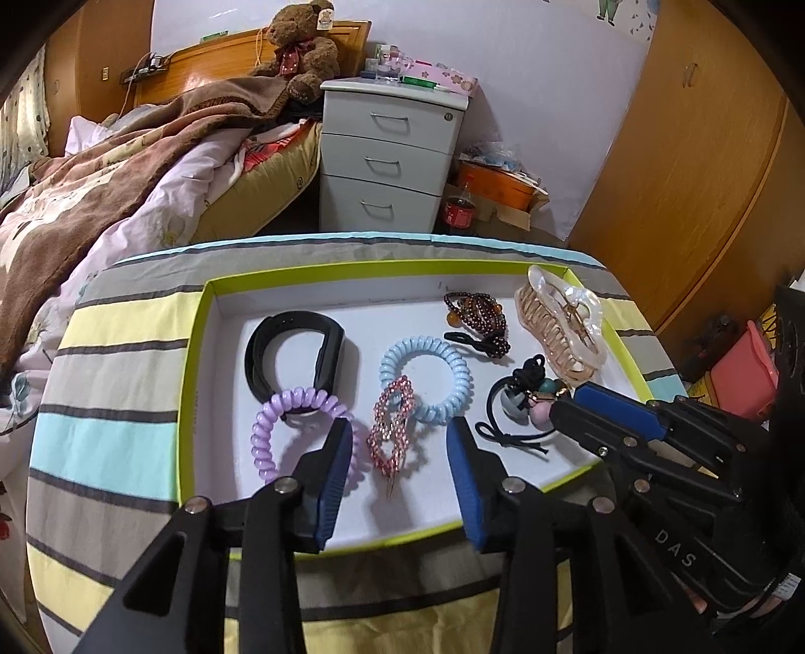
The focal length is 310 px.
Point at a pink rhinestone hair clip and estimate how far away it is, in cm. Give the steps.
Pixel: (387, 427)
Edges: (381, 472), (403, 374)
Apparent size = √((403 − 381)² + (472 − 374)²) = 100 px
Actual size ≈ 5.1 cm
Distance from the camera = focal length × actual size ÷ apparent size = 310 × 5.1 ÷ 100 = 15.8 cm
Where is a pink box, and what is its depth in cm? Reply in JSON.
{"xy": [457, 82], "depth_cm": 74.6}
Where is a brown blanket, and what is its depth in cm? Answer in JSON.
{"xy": [252, 100], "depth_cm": 62.0}
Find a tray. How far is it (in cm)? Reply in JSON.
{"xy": [381, 303], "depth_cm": 21.1}
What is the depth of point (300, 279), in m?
0.180
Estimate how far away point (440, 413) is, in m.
0.161
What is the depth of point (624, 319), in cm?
26.3
